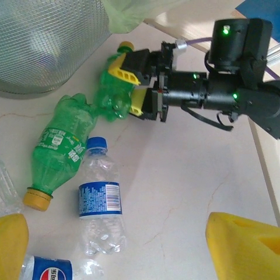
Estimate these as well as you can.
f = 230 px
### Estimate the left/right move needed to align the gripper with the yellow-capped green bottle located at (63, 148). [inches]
left: 2.4

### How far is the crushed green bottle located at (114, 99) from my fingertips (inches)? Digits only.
11.0

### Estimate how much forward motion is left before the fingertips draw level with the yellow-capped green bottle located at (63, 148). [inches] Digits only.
6.8

